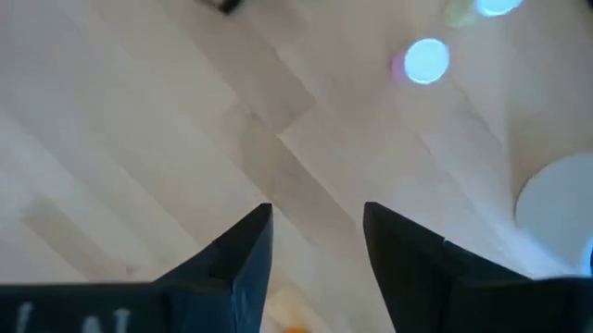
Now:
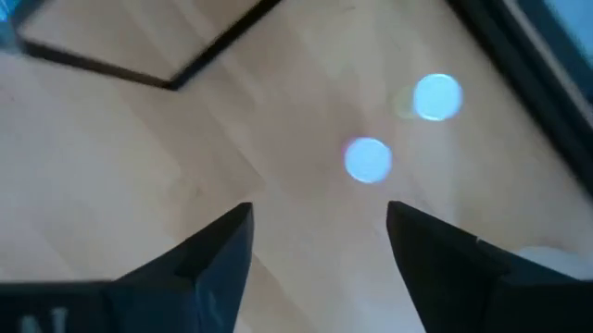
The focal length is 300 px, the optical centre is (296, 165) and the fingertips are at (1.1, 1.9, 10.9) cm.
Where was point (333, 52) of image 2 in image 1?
out of view
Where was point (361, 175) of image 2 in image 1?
[418, 76]
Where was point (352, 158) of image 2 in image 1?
[410, 61]
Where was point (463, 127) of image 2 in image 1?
[522, 22]
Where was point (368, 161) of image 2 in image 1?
[426, 63]
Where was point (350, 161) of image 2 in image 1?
[408, 64]
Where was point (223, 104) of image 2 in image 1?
[273, 24]
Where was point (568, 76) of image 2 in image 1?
out of view
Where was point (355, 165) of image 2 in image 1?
[412, 67]
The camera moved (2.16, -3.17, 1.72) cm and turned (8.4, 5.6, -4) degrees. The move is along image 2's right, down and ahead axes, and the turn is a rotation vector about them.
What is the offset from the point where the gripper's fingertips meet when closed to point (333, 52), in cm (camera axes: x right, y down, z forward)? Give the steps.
Match in image 1: out of view, so can't triangulate
Depth by eye ≈ 23.7 cm
Right of the camera = (x − centre x) × depth / focal length = (333 − 296) × 23.7 / 300 = 2.9 cm
Down from the camera = (y − centre y) × depth / focal length = (52 − 165) × 23.7 / 300 = -8.9 cm
From the fingertips = (right, down, depth) − fingertips = (2.9, -8.9, 23.7) − (1.1, 1.9, 10.9) = (1.8, -10.8, 12.8) cm
Is that point where the fingertips would close? no
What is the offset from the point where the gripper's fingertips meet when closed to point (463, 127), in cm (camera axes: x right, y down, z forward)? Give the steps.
Match in image 1: (522, 22)
Lens distortion: small
Corrected for the turn = (522, 22) rotated by (-8.4, -5.6, 4) degrees = (476, 93)
Disparity in y = 93 − 127 = -34 px
Pixels from centre = 93 − 165 = -72 px
Depth = (focal length × move down − pixels from centre × move ahead) / disparity = (300 × (-3.17) − (-72) × 1.72) / (-34) = (-951 − (-123.84)) / (-34) = -827.16 / (-34) = 24.3 cm
Right of the camera ≈ 13.7 cm
Down from the camera ≈ -3.2 cm
From the fingertips = (right, down, depth) − fingertips = (13.7, -3.2, 24.3) − (1.1, 1.9, 10.9) = (12.6, -5.1, 13.4) cm
Is that point where the fingertips would close? no
